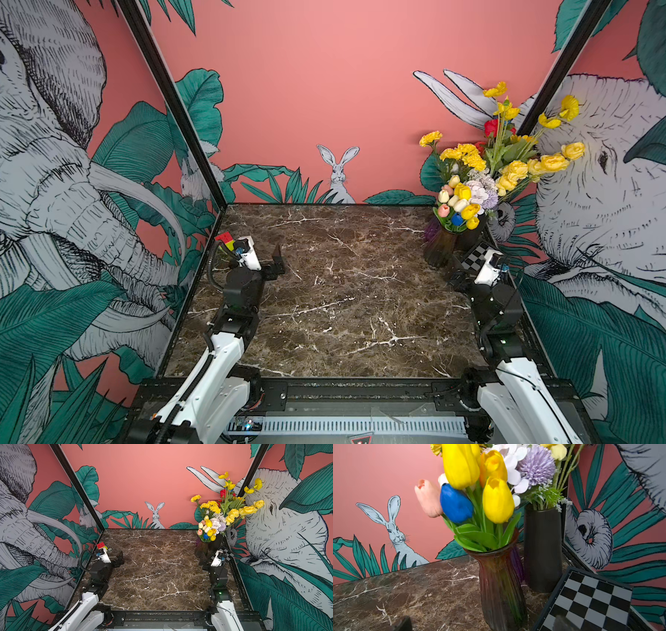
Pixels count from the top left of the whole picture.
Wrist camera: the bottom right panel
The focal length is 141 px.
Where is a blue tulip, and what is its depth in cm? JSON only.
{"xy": [456, 503], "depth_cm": 16.3}
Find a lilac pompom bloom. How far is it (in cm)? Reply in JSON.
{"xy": [536, 463], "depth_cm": 19.9}
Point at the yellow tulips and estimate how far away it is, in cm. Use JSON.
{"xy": [460, 455], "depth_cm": 13.8}
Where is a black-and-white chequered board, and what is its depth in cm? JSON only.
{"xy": [587, 608], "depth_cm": 28.5}
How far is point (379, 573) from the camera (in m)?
0.68
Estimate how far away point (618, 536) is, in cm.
34.2
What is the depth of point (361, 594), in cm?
55.2
